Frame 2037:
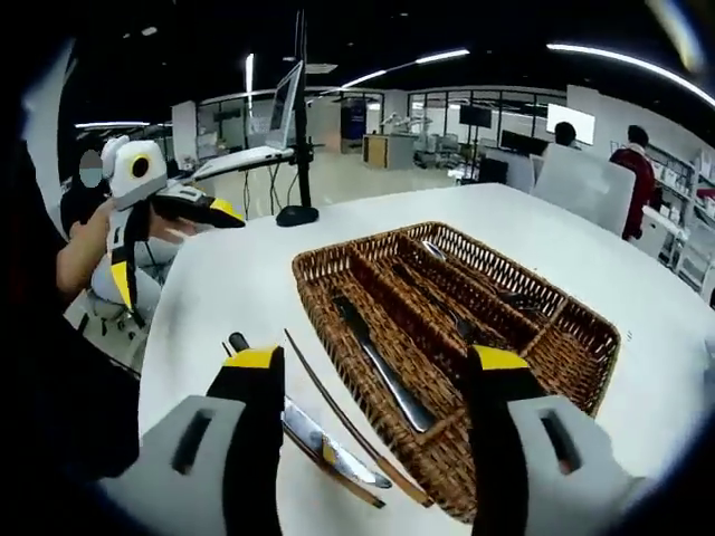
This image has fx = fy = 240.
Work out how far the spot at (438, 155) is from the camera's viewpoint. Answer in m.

roughly 4.52 metres

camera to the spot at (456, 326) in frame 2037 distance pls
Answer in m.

roughly 0.25 metres

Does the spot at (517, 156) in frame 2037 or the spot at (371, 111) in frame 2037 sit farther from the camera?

the spot at (371, 111) in frame 2037

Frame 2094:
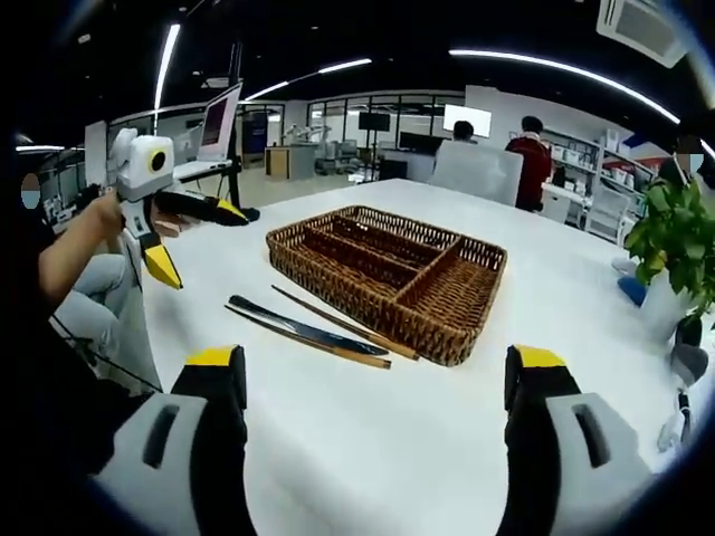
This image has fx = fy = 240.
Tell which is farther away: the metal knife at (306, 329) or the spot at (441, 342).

the metal knife at (306, 329)

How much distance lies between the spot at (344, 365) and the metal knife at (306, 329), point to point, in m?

roughly 0.07 metres

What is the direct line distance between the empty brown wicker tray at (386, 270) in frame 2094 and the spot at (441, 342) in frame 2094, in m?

roughly 0.15 metres

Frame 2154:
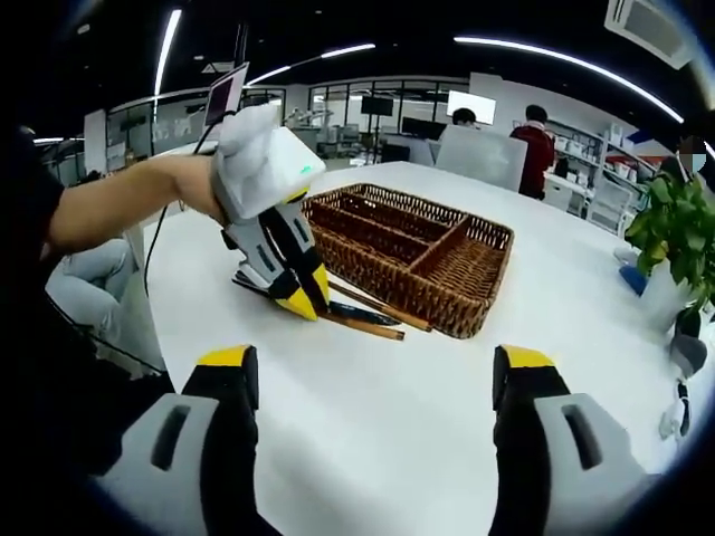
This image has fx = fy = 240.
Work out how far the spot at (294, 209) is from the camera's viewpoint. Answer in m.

roughly 0.22 metres

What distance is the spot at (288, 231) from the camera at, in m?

roughly 0.22 metres

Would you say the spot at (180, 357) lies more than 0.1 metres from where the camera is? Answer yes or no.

yes

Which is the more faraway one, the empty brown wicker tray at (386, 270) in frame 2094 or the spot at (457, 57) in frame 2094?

the spot at (457, 57) in frame 2094

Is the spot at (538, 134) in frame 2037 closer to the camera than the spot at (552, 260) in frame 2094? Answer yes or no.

no

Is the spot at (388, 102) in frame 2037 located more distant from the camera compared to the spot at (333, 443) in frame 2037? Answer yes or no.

yes

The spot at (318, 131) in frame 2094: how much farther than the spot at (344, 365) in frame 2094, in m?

roughly 5.11 metres

